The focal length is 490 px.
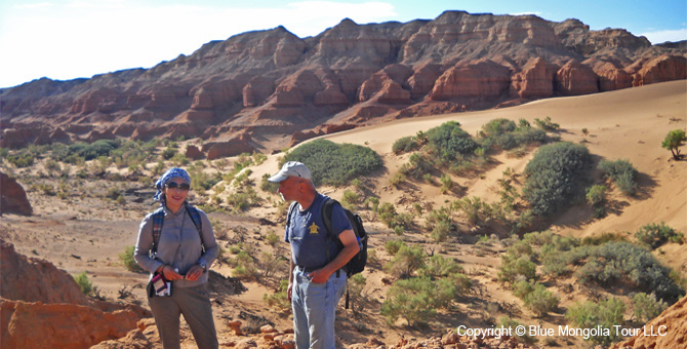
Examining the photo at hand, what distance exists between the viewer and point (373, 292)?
35.1ft

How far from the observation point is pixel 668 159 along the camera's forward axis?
60.0 ft

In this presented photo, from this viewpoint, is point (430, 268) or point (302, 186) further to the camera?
point (430, 268)

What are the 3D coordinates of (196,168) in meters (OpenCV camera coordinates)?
(-10.33, -0.40, 34.72)

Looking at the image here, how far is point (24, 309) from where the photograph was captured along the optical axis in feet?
16.1

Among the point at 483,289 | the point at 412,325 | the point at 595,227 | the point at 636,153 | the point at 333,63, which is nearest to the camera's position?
the point at 412,325

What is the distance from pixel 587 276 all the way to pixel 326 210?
28.6 feet

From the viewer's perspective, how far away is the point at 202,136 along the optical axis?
196 ft

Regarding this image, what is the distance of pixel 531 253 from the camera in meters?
13.4

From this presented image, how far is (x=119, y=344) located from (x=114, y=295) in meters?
4.07

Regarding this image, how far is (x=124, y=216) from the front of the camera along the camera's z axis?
19.9 m

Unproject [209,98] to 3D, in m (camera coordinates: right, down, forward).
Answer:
(-18.86, -10.77, 69.69)

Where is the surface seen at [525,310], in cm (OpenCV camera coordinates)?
(356, 266, 966)

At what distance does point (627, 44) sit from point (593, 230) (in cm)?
6500

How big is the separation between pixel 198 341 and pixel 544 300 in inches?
287

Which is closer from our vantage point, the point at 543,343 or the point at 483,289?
the point at 543,343

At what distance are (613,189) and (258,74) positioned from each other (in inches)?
2584

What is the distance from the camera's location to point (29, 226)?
14242mm

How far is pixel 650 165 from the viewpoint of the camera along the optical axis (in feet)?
60.5

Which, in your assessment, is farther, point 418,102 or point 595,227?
point 418,102

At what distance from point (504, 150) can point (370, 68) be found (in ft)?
165

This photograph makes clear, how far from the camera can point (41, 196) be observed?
24.3 metres

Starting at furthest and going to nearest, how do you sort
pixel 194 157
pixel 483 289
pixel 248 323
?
pixel 194 157 > pixel 483 289 > pixel 248 323
